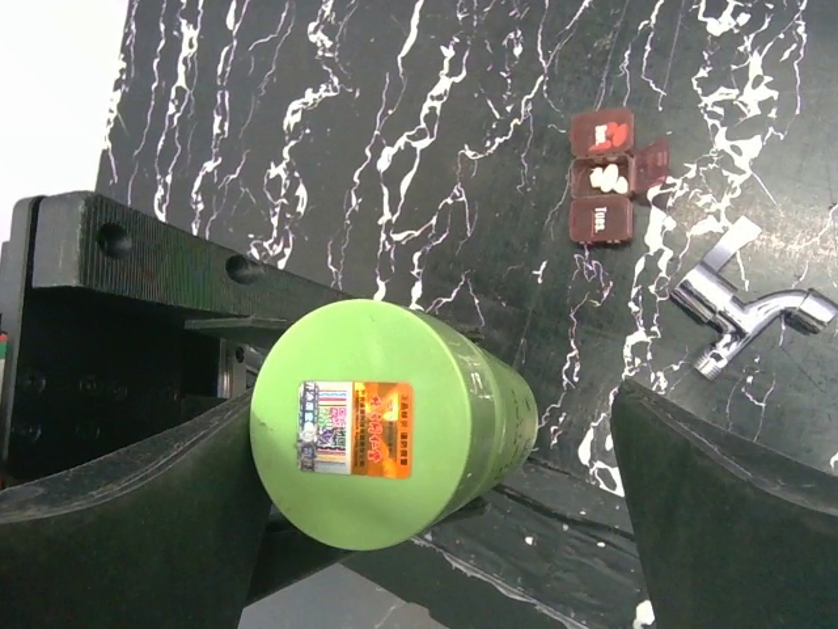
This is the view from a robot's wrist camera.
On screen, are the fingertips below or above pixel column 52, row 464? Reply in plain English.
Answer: In the image, the fingertips are above pixel column 52, row 464.
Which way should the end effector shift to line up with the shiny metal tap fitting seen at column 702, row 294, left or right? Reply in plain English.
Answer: To center on the shiny metal tap fitting seen at column 702, row 294, the arm must translate right.
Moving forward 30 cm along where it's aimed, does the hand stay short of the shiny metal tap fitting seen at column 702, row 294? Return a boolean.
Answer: False
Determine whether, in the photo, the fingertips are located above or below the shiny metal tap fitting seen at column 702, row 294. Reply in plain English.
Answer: In the photo, the fingertips are below the shiny metal tap fitting seen at column 702, row 294.
